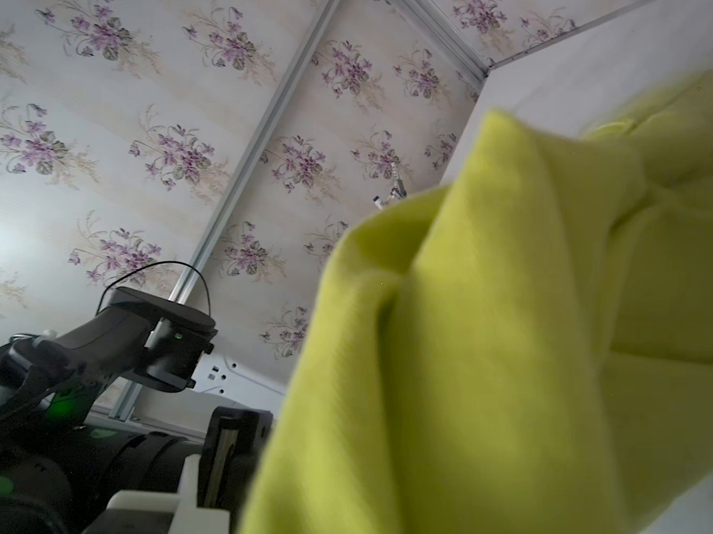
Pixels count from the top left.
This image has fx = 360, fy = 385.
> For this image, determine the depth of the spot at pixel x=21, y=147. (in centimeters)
60.2
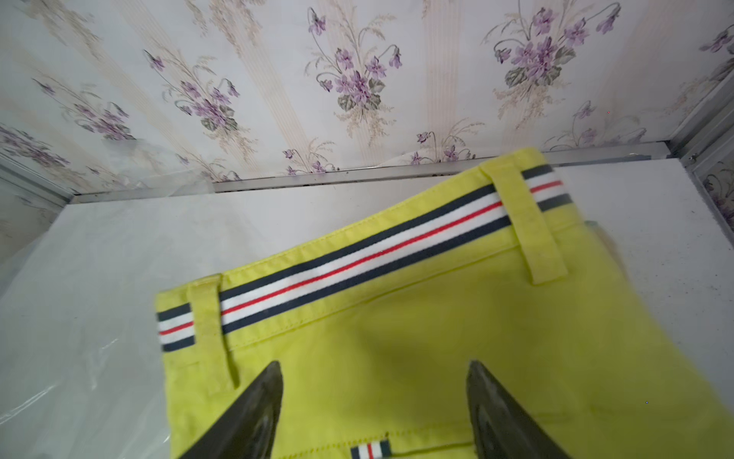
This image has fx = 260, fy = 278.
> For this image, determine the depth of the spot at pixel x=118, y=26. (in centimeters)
31.0
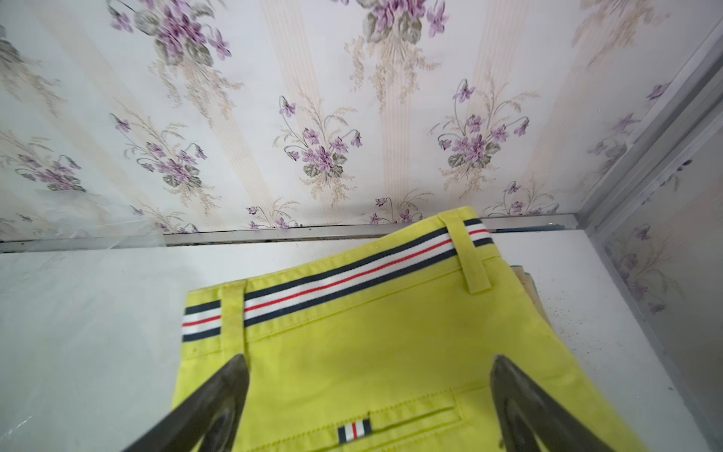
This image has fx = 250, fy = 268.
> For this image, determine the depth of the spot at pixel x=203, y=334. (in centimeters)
15.6
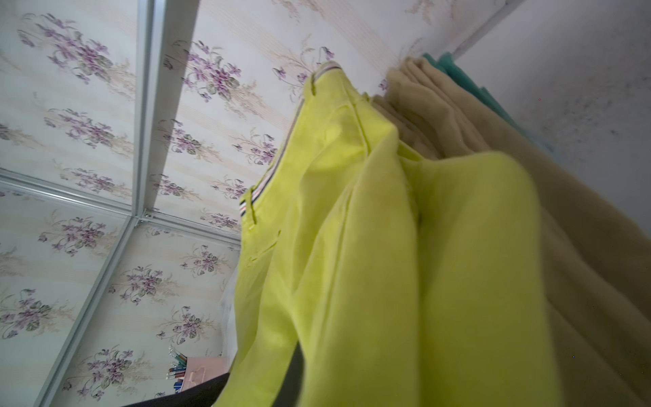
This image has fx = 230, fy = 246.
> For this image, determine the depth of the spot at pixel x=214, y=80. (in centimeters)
44.8
